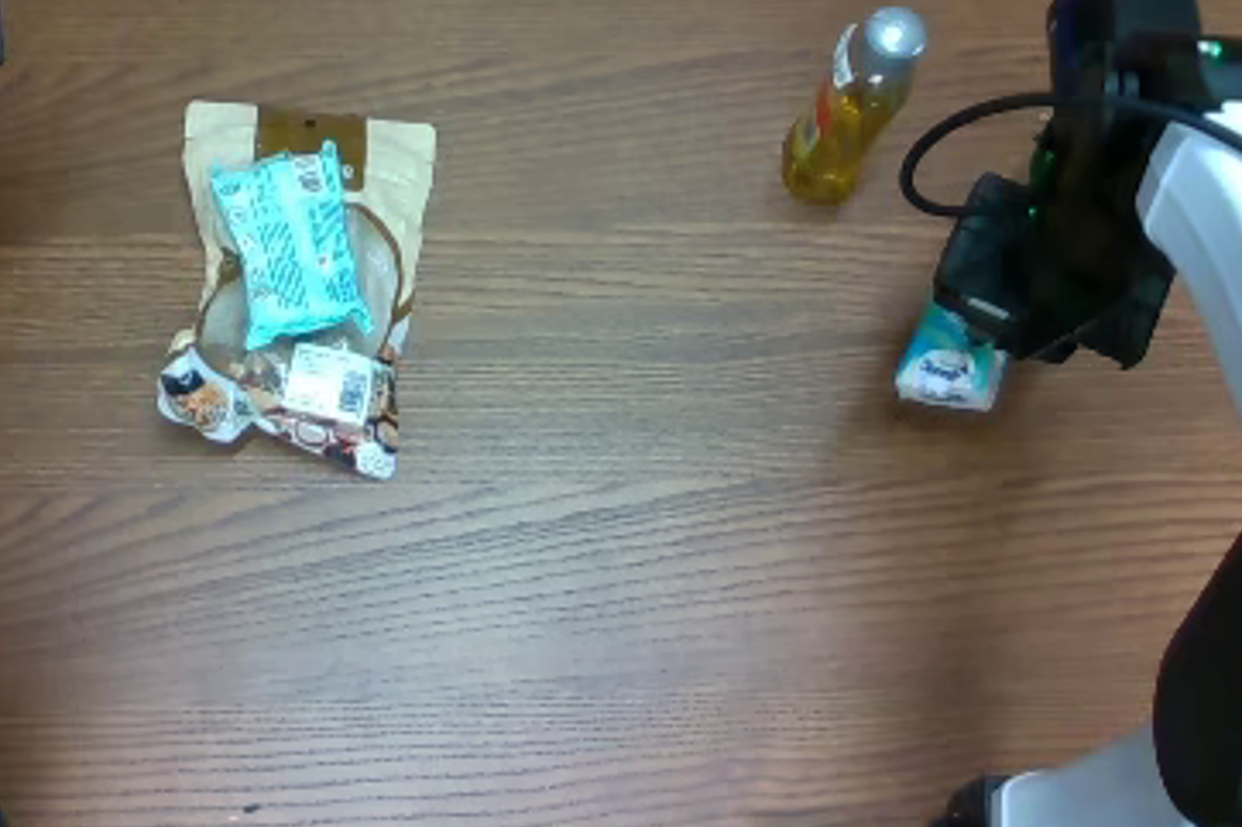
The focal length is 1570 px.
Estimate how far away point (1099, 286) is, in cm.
70.8
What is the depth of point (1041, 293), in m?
0.733
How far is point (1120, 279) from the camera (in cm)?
70.0
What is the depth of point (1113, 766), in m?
0.586
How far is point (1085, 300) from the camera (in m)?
0.723
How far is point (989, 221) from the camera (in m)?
0.770
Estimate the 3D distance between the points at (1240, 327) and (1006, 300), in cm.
22.8
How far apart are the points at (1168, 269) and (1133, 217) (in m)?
0.122
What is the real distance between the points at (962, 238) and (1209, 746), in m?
0.335
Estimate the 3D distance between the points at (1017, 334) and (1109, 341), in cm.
4.1
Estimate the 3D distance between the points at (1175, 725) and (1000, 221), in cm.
32.5
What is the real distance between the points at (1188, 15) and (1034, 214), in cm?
10.7
